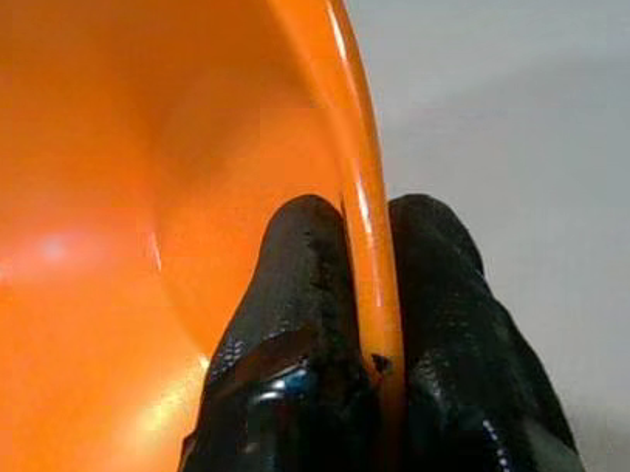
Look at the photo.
(1) Say the depth of the surface at (58, 138). Give it in cm. A rough figure will do.
Solution: roughly 18 centimetres
(2) Say the depth of the surface at (130, 249). Give it in cm. A rough figure will do.
Solution: roughly 19 centimetres
(3) Say the depth of the surface at (25, 90). Give it in cm. A rough figure will do.
Solution: roughly 18 centimetres
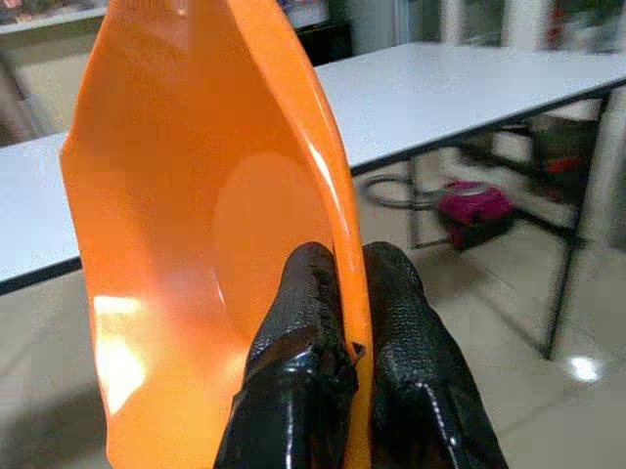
(4) Say the depth of the surface at (80, 251). Give it in cm. A rough figure will do.
Solution: roughly 20 centimetres
(5) Say the depth of the surface at (181, 370). Give it in cm. A rough figure will do.
Solution: roughly 19 centimetres
(6) Say the depth of the surface at (532, 390). Give it in cm. A rough figure will do.
Solution: roughly 89 centimetres
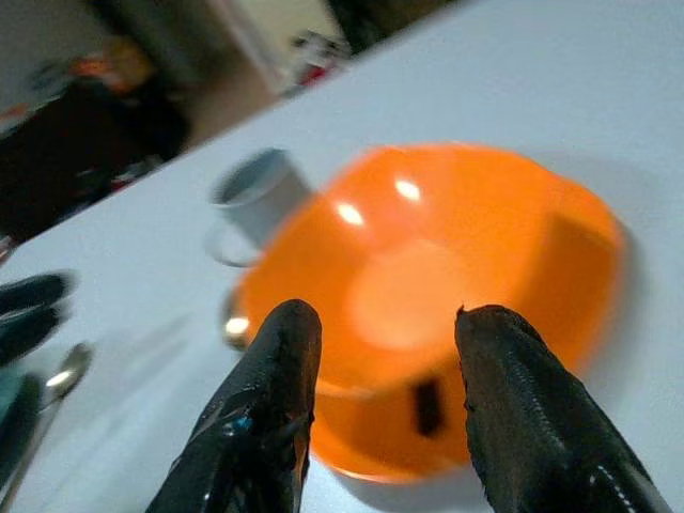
(7) Say the depth of the surface at (155, 433). Give it in cm. A rough figure will do.
Solution: roughly 32 centimetres
(8) Say the depth of the surface at (315, 375). Give it in cm. A rough figure will do.
Solution: roughly 9 centimetres
(9) Say the depth of the surface at (234, 332). Give it in cm. A rough figure will do.
Solution: roughly 34 centimetres
